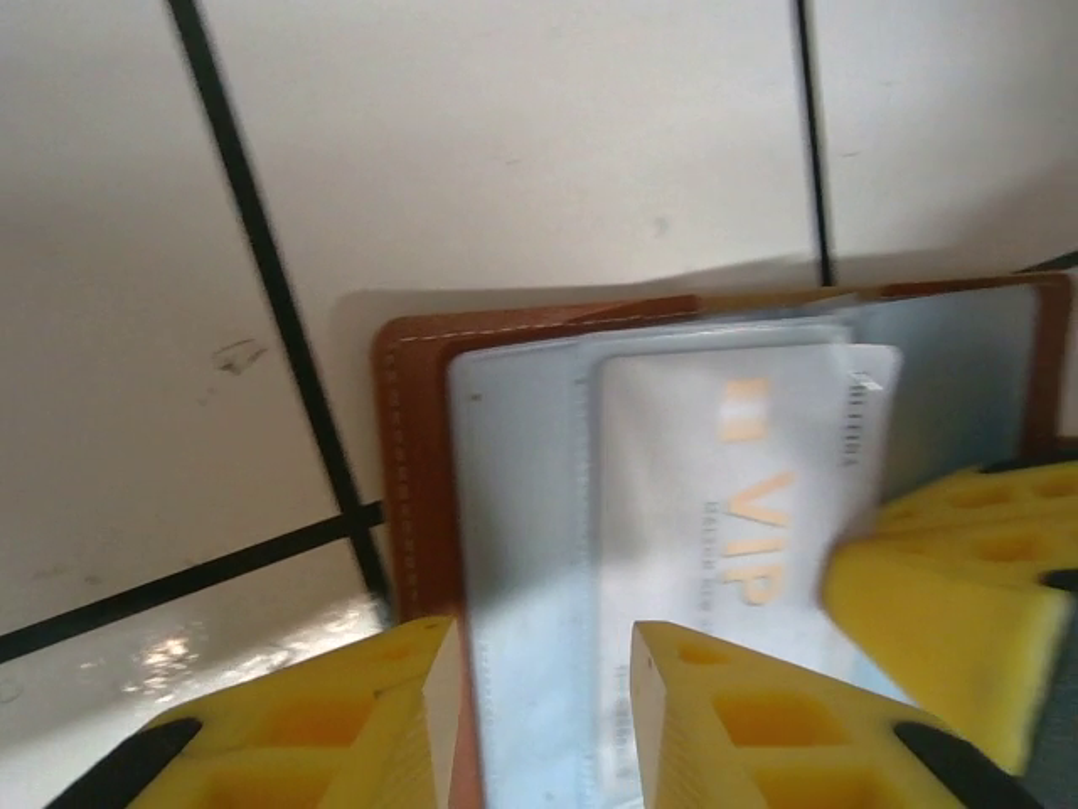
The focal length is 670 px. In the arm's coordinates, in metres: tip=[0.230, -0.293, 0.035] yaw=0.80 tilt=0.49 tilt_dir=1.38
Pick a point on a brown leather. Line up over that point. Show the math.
Brown leather: at (413, 353)
Spot straight below the gripper: (501, 597)
Gap right in the image ≈ -0.013 m
Gap up in the image ≈ 0.040 m
Image right, in the arm's axes = (cos(yaw), sin(yaw)) = (cos(0.80), sin(0.80)) = (0.697, 0.717)
Image up, in the arm's axes = (-sin(yaw), cos(yaw)) = (-0.717, 0.697)
Move = gap right × image right + gap up × image up = -0.013 × (0.697, 0.717) + 0.040 × (-0.717, 0.697) = (-0.038, 0.019) m
Goal = tip + move = (0.230, -0.293) + (-0.038, 0.019) = (0.192, -0.274) m
Length of the move = √((-0.038)² + 0.019²) = 0.042 m
Already lined up (within 0.02 m)? 0.042 ≥ 0.02, so no
